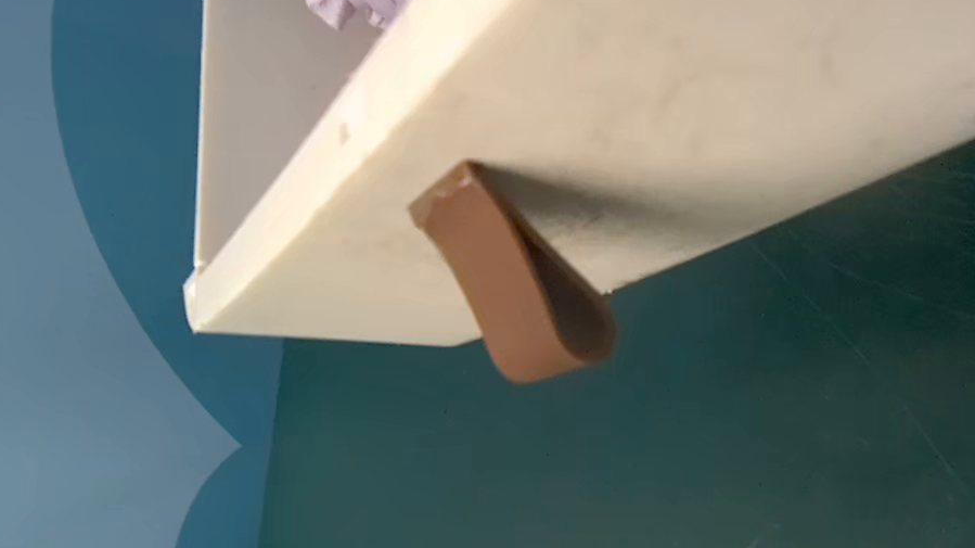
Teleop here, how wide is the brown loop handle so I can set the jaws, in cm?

In reality, the brown loop handle is 1.5 cm wide.

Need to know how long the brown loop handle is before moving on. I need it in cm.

The length of the brown loop handle is about 3.7 cm.

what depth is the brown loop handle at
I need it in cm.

The brown loop handle appears at a camera distance of 10.7 cm.

